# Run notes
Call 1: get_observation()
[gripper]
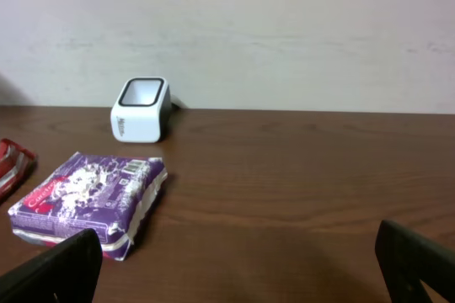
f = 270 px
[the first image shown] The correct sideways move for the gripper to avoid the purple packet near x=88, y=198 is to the right.
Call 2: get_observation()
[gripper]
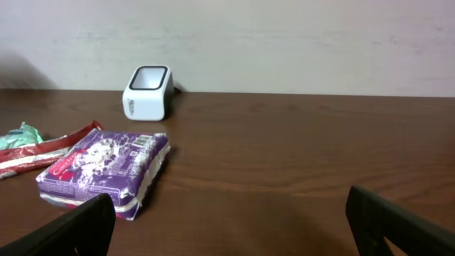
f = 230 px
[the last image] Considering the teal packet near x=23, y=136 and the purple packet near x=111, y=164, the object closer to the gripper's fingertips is the purple packet.
